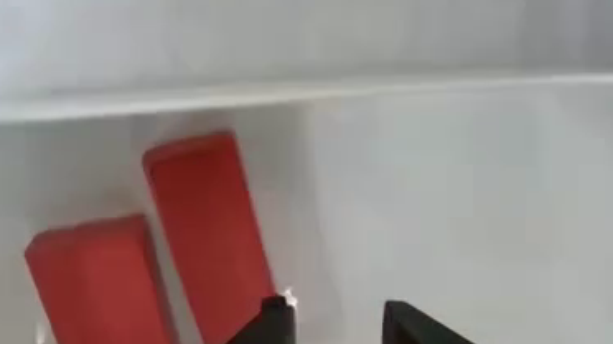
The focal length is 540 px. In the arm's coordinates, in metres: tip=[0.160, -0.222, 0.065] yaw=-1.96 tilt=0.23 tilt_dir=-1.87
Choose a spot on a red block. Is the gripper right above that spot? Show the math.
Red block: at (93, 264)
Spot straight below the gripper: (278, 224)
Offset right in the picture ~ -0.055 m
Offset up in the picture ~ -0.001 m
Picture right, in the arm's axes = (cos(yaw), sin(yaw)) = (cos(-1.96), sin(-1.96)) = (-0.379, -0.925)
Picture up, in the arm's axes = (-sin(yaw), cos(yaw)) = (0.925, -0.379)
Move = offset right * picture right + offset up * picture up = -0.055 * (-0.379, -0.925) + (-0.001) * (0.925, -0.379) = (0.020, 0.051) m
Target = tip + move = (0.160, -0.222) + (0.020, 0.051) = (0.180, -0.171) m
Distance to move = sqrt(0.020**2 + 0.051**2) = 0.055 m
Lined up (within 0.02 m)? 0.055 >= 0.02, so no
